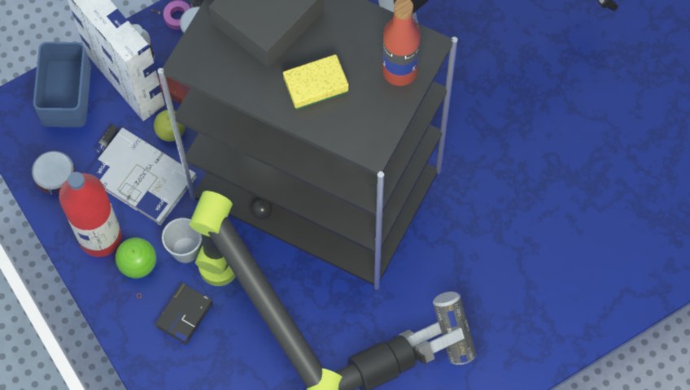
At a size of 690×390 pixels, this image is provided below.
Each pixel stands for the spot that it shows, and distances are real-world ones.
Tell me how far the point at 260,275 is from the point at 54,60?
790mm

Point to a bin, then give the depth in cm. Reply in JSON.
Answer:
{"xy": [62, 84], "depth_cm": 346.0}

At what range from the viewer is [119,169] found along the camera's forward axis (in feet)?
11.049

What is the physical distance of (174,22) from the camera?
11.463 ft

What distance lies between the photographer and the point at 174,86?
3.422 metres

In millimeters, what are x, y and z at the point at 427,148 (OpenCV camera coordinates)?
(160, -91, 3177)

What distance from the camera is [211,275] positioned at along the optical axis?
10.724 feet

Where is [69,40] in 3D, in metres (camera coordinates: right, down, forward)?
(-0.711, -0.400, 4.238)

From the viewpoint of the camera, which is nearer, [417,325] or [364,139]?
[364,139]

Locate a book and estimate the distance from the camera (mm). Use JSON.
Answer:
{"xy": [141, 175], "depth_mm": 3362}

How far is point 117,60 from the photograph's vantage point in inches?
127.19

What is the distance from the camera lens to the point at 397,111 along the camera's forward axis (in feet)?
9.109

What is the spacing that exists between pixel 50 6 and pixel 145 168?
106.6 cm

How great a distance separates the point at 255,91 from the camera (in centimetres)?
279.2

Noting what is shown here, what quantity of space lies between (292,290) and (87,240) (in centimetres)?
41.9

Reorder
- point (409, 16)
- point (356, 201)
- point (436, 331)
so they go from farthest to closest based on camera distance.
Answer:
1. point (436, 331)
2. point (356, 201)
3. point (409, 16)

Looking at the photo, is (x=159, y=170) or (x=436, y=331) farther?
(x=159, y=170)

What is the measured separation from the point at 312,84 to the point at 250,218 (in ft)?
2.079

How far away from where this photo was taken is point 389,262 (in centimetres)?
330.2
